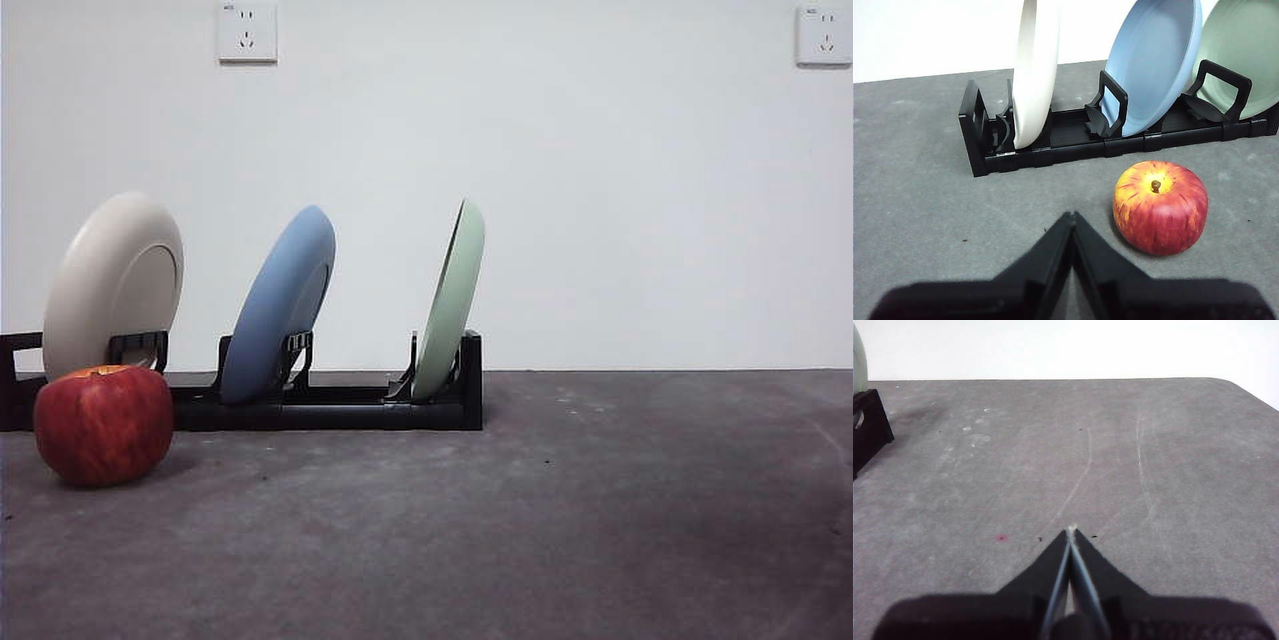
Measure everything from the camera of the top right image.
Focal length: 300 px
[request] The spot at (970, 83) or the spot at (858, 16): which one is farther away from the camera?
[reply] the spot at (858, 16)
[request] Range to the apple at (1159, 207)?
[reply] 21.9 centimeters
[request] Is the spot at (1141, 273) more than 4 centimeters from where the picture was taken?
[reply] yes
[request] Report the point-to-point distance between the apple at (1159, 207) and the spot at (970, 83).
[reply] 29.5 centimeters
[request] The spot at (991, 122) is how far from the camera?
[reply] 42.8 centimeters
